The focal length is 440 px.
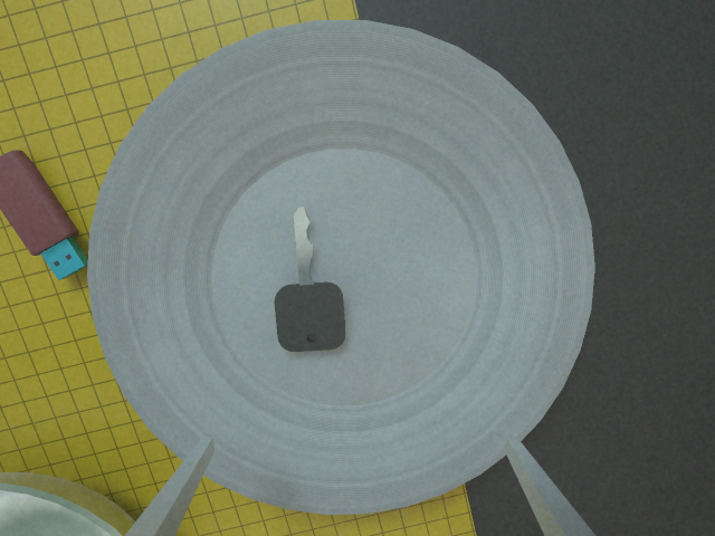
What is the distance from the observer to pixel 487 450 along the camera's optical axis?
0.17 metres

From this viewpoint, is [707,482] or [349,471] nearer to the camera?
[349,471]

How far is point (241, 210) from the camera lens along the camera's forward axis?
6.60 inches

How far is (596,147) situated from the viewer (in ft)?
0.56

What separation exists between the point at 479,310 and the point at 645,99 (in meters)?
0.10

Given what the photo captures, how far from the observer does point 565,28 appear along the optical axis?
16.3cm

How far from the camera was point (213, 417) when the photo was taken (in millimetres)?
173

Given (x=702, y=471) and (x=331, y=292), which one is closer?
(x=331, y=292)

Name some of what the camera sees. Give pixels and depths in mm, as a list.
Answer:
- key [308,303]: 171 mm
- plug [38,216]: 162 mm
- plate [392,225]: 170 mm

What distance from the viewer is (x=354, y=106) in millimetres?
156

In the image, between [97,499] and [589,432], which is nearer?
[97,499]

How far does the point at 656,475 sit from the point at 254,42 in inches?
9.53

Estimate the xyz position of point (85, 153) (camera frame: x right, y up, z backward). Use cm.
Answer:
(-10.2, 4.3, -16.6)

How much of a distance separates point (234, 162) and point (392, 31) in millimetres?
70

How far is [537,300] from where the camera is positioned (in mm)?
168

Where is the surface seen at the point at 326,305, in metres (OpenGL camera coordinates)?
(-0.012, -0.014, -0.171)

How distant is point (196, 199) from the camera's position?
0.529ft

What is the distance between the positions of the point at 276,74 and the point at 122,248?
0.267ft
